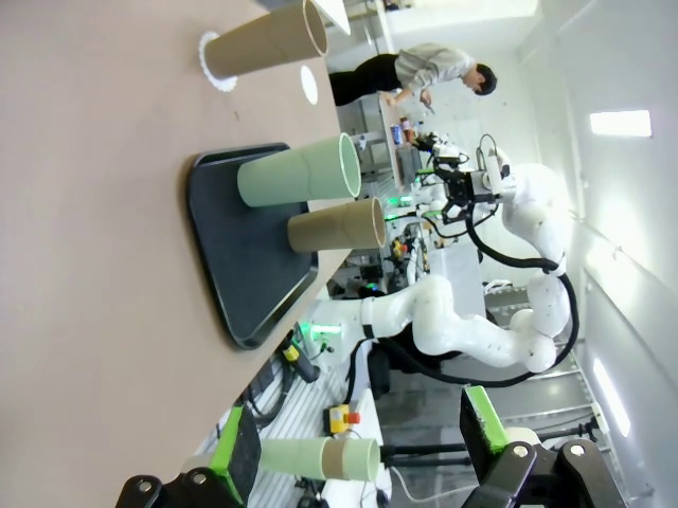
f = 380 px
Input: Estimate the distance from the camera to the white coaster seen at [227, 84]. A rough figure will do.
Output: 0.5 m.
Input: How far from the camera would you say pixel [298, 341] is? A rough figure will do.
Output: 1.0 m.
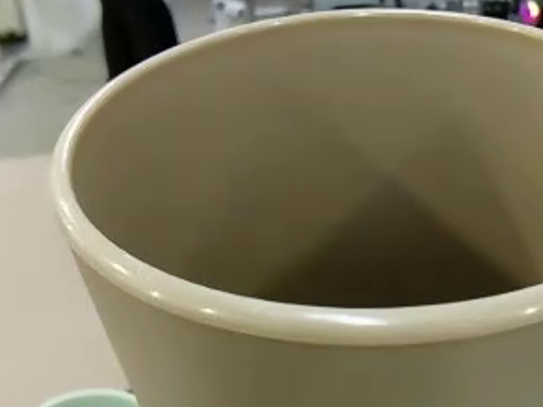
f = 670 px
Input: Estimate the distance from the camera to pixel [382, 0]. A rough figure will do.
Output: 1.9 m.
Input: How far from the camera would you say pixel [391, 58] is? A rough figure will do.
Output: 0.1 m.
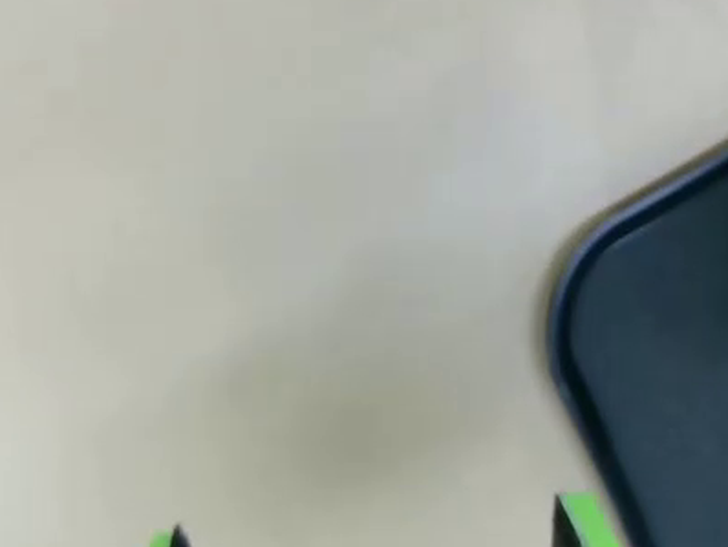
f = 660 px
Input: Estimate the distance from the camera to pixel [487, 225]. A rough figure will do.
Output: 0.3 m.
Input: How far from the camera would you say pixel [189, 439] is? A rough figure will do.
Output: 0.3 m.
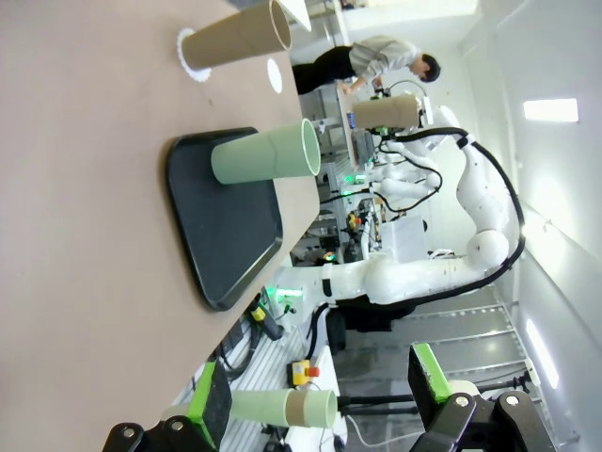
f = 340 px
Input: Estimate the distance from the camera to the coaster seen at [201, 74]. A rough figure will do.
Output: 0.5 m.
Input: How far from the camera would you say pixel [192, 204] is? A rough figure will do.
Output: 0.5 m.
